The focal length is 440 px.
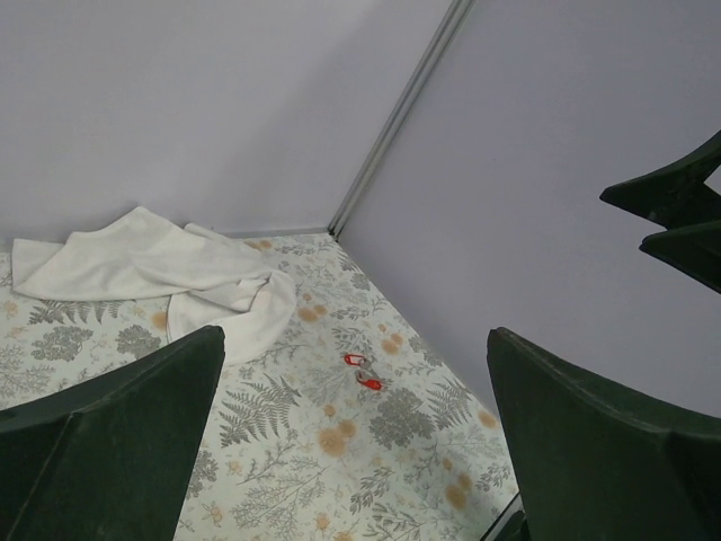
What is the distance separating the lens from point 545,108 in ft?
2.71

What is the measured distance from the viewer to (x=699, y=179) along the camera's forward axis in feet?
1.31

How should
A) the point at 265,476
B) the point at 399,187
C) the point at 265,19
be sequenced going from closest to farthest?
the point at 265,476
the point at 265,19
the point at 399,187

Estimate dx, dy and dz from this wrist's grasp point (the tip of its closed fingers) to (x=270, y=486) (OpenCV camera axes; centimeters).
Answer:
(-11.5, 25.1, 41.1)

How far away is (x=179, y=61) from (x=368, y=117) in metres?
0.45

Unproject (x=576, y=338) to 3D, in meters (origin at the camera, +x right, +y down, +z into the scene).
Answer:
(0.412, 0.120, 0.844)

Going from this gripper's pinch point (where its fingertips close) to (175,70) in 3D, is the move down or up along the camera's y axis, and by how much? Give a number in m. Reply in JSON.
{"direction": "up", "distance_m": 0.319}

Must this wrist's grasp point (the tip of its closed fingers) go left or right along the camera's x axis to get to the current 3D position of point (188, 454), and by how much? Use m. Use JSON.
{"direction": "left", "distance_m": 0.044}

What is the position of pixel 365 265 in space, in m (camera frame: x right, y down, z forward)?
(0.006, -0.029, 1.147)

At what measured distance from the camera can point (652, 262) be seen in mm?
750

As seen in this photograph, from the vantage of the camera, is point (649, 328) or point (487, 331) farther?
point (487, 331)

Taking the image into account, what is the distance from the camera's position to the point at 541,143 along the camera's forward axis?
0.84m

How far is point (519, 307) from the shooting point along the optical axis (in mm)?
907

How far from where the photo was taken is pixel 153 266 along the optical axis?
27.86 inches

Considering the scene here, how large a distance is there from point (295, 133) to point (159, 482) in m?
0.84

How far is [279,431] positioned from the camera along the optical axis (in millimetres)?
627

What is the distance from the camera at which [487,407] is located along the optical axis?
0.95 meters

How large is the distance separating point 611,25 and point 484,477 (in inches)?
31.66

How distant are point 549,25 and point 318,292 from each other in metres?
0.67

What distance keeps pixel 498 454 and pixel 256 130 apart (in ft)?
2.46

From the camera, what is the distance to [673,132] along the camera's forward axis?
708mm

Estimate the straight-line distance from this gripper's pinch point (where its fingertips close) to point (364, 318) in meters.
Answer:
0.78

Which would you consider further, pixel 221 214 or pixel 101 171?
pixel 221 214

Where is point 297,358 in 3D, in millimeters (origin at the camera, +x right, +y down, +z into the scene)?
(-111, 141, 750)

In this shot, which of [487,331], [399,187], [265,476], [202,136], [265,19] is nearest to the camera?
[265,476]

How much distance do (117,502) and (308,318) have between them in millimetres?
761

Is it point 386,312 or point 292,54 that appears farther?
point 386,312
